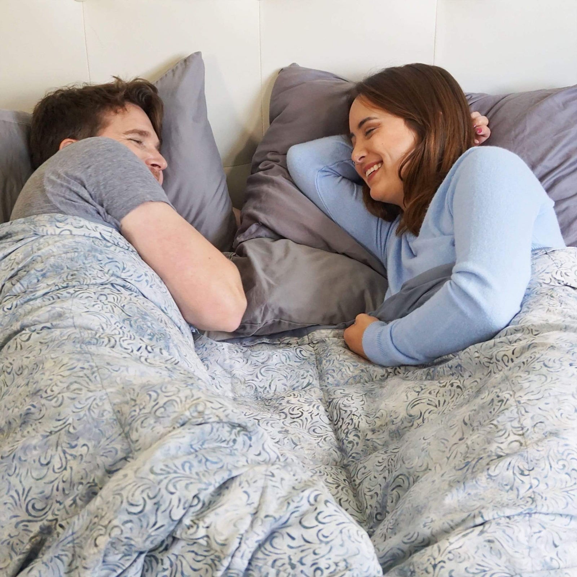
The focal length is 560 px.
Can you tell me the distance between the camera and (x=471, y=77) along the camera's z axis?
1664 mm

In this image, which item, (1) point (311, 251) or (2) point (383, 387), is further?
(1) point (311, 251)

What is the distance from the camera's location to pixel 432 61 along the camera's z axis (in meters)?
1.66

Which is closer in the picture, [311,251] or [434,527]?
[434,527]

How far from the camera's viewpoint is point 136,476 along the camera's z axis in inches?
22.0

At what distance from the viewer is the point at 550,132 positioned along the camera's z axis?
138cm

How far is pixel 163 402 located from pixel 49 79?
4.18 ft

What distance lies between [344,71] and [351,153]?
0.37m

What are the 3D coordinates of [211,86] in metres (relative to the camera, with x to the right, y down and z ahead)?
(-0.23, -0.59, 1.64)

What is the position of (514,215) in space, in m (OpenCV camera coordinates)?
(0.41, -0.13, 1.00)

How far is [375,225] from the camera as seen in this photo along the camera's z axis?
1432 mm

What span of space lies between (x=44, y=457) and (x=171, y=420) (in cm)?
15

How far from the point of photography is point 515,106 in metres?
1.43

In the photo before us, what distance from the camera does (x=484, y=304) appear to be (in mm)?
966

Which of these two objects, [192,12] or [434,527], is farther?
[192,12]

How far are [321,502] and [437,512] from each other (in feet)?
0.55

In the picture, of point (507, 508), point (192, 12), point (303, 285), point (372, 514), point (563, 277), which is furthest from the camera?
point (192, 12)

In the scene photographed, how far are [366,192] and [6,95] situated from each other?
1.03 meters

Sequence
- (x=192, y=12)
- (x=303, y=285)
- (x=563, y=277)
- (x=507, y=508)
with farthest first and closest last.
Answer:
(x=192, y=12), (x=303, y=285), (x=563, y=277), (x=507, y=508)

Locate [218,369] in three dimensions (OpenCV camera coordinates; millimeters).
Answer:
(-143, 166, 1150)

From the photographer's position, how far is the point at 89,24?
1555 mm

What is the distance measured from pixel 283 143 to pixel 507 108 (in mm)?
589

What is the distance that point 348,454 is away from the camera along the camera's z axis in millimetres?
925
